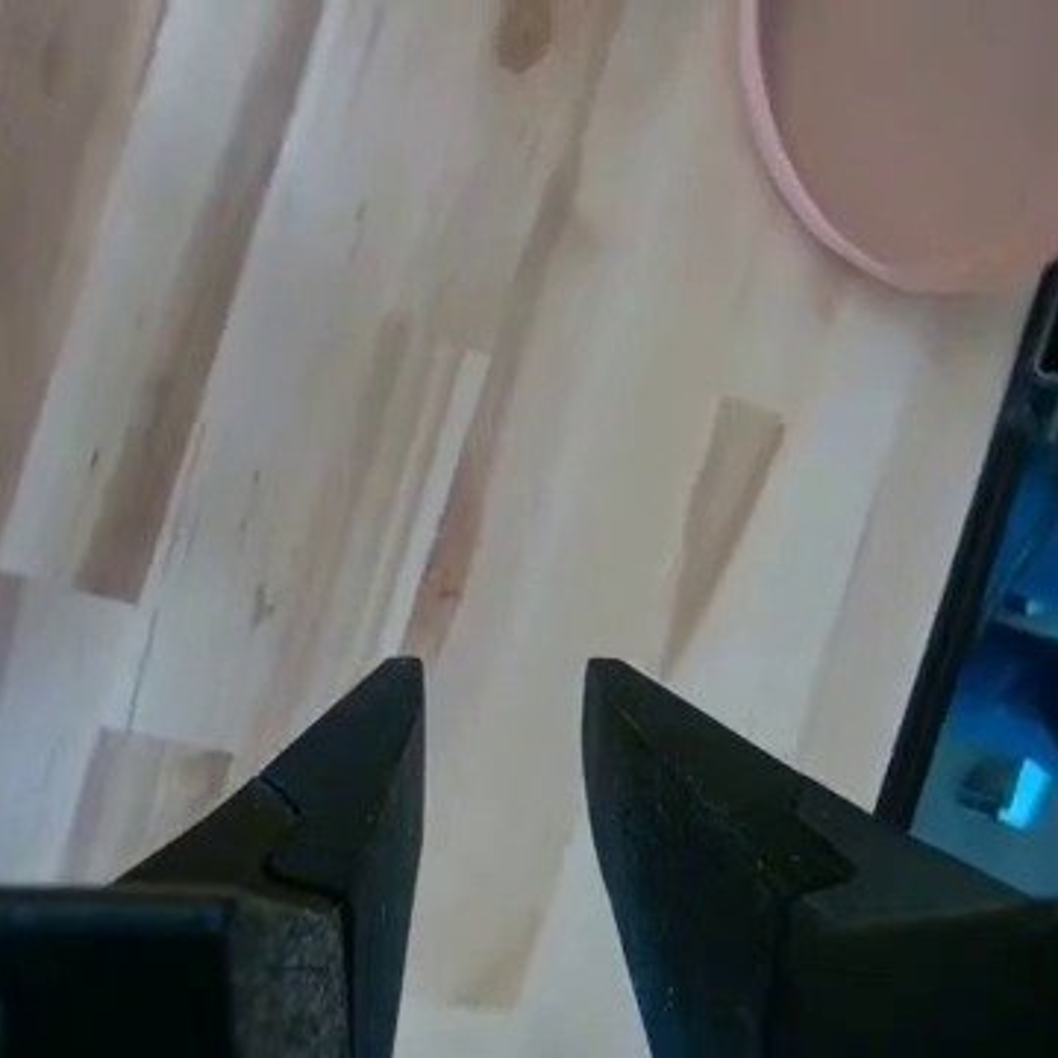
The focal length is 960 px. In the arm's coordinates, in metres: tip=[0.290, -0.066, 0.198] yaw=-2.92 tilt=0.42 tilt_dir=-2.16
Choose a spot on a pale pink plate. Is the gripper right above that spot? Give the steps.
Pale pink plate: pixel (941, 107)
Where the gripper would land: (264, 558)
Gap right in the image ≈ 0.271 m
Gap up in the image ≈ 0.173 m
Image right, in the arm's axes = (cos(yaw), sin(yaw)) = (cos(-2.92), sin(-2.92)) = (-0.976, -0.220)
Image up, in the arm's axes = (-sin(yaw), cos(yaw)) = (0.220, -0.976)
Move = gap right × image right + gap up × image up = 0.271 × (-0.976, -0.220) + 0.173 × (0.220, -0.976) = (-0.226, -0.228) m
New position = tip + move = (0.290, -0.066) + (-0.226, -0.228) = (0.064, -0.294) m
Length of the move = √((-0.226)² + (-0.228)²) = 0.321 m
Lined up (within 0.02 m)? 0.321 ≥ 0.02, so no
